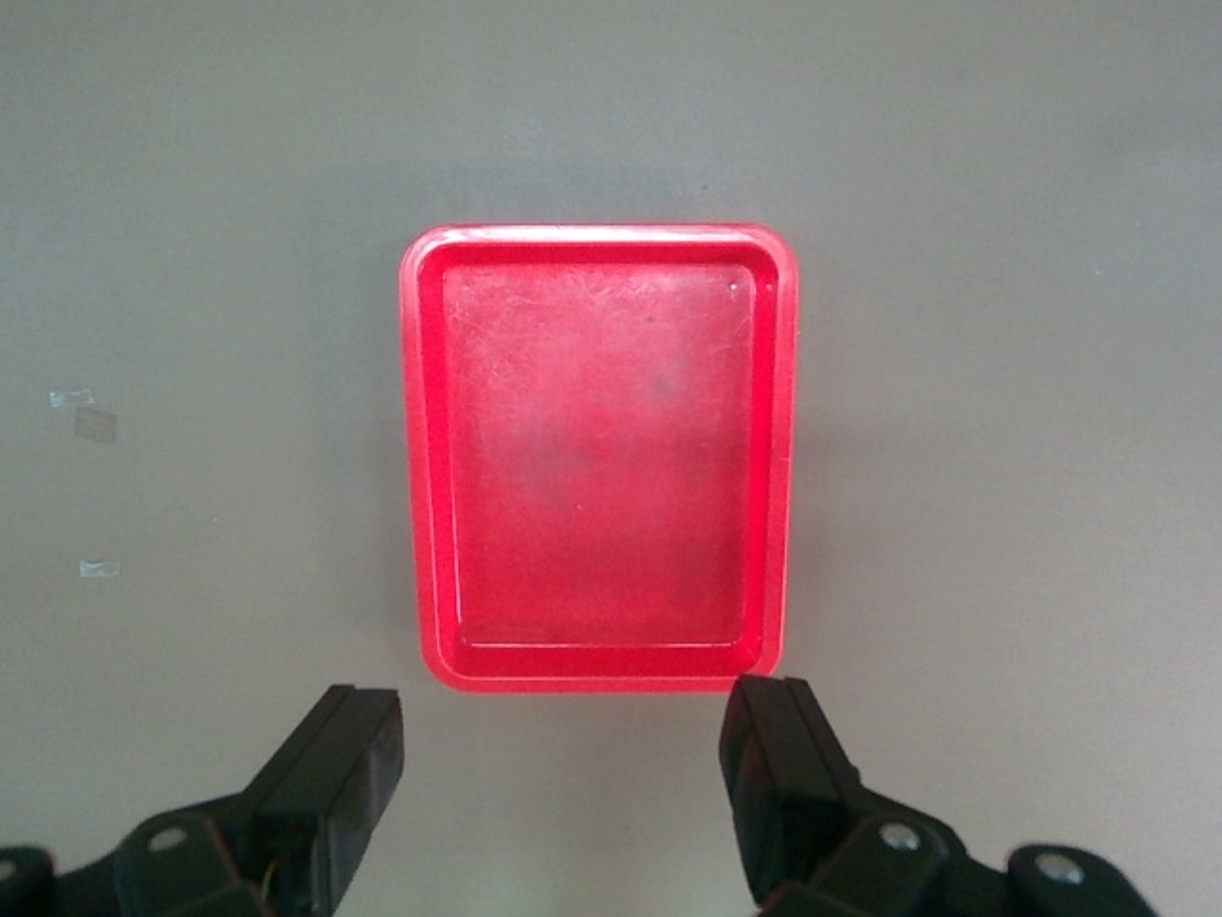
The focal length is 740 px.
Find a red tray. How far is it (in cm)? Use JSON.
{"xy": [600, 371], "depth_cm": 52.7}
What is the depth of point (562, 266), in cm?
51.3
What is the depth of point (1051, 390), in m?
0.53
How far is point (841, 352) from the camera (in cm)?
52.5
